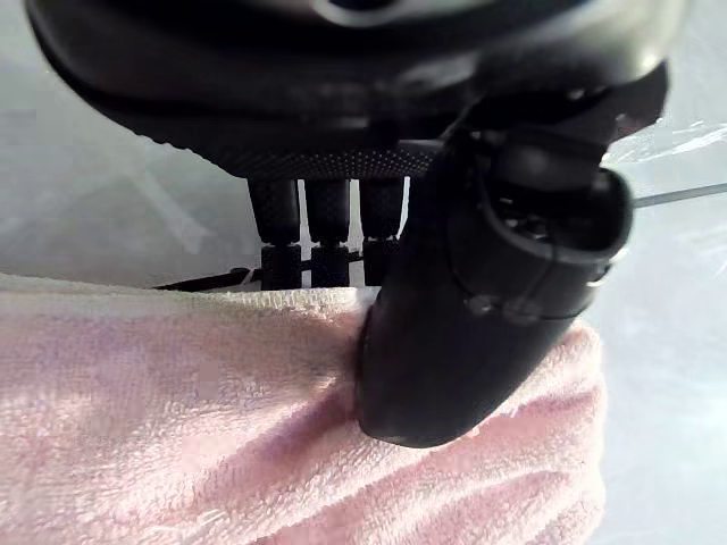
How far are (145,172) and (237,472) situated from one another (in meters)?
0.131

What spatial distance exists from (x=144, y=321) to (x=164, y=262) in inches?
3.54

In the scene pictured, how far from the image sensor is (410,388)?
2.86 inches

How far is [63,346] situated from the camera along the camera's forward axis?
0.225 ft

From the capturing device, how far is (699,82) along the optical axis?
0.201 m

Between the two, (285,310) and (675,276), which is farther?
(675,276)

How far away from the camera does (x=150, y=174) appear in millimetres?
147

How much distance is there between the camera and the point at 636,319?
0.707 ft

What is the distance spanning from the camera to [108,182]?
14.3 cm

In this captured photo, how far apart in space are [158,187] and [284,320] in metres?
0.110

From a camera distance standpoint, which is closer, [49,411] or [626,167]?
[49,411]

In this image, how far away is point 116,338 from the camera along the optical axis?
0.070 meters

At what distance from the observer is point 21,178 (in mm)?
135

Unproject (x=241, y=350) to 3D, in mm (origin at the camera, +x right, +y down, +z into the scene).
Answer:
(-31, 14, 76)

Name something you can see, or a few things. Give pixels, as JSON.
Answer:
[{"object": "cloth", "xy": [170, 409]}]

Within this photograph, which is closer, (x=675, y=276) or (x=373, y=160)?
(x=373, y=160)

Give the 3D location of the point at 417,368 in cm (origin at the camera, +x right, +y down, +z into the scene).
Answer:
(0.8, 1.7, 7.1)

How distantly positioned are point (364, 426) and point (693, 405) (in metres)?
0.282
